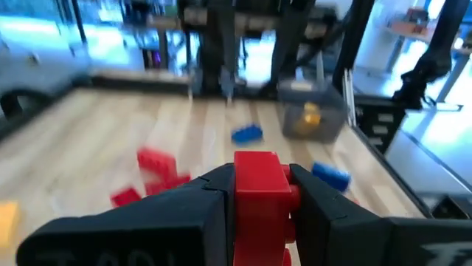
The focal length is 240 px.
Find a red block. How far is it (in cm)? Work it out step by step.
Pixel: (259, 193)
Edge pixels: (235, 208), (297, 208)
Apparent span = 297 − 235 = 62 px
Real span ≈ 2.2 cm
Distance = focal length × real span / apparent span = 240 × 2.2 / 62 = 8.5 cm
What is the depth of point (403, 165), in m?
2.00
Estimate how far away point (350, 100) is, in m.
0.63
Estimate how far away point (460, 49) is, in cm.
267.6
